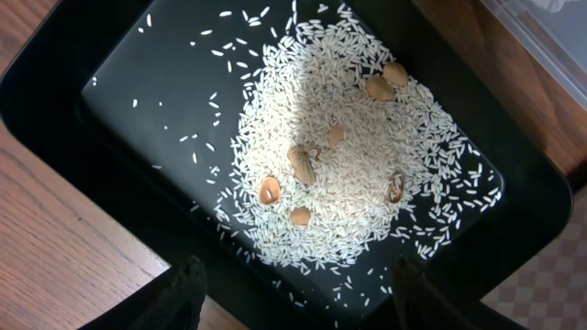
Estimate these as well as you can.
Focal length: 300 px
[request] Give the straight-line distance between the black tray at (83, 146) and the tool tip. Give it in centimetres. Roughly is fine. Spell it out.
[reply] sixteen centimetres
